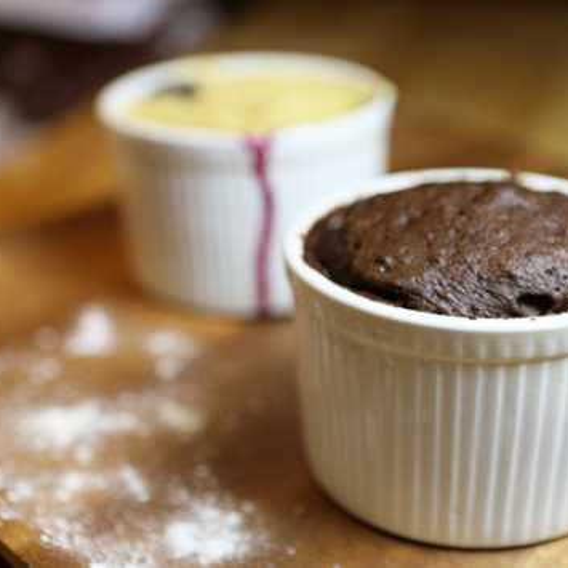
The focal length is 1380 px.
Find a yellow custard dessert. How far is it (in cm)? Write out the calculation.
Location: (248, 103)
Edge pixels: (130, 109), (370, 96)
Size in the image = √((370 − 130)² + (109 − 96)²) = 240 px
True size ≈ 7.7 cm
Distance from the camera = focal length × true size / size in the image = 1380 × 7.7 / 240 = 44.3 cm
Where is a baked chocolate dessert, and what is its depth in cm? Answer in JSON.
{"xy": [480, 250], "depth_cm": 31.4}
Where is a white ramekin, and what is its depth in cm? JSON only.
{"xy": [474, 397], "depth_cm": 30.4}
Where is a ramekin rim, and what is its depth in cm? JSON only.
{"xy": [460, 322], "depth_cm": 29.5}
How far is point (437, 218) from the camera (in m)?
0.324
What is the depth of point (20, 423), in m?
0.369
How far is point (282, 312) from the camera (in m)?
0.431
